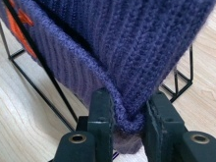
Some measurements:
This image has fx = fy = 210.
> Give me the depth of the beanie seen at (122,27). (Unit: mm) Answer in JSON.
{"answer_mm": 72}
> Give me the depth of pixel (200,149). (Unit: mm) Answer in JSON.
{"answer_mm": 59}
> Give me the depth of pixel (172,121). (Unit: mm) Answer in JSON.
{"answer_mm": 72}
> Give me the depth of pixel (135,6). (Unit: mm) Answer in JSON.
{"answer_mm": 65}
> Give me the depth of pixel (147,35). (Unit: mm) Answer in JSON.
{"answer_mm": 68}
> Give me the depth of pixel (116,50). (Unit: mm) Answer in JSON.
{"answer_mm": 78}
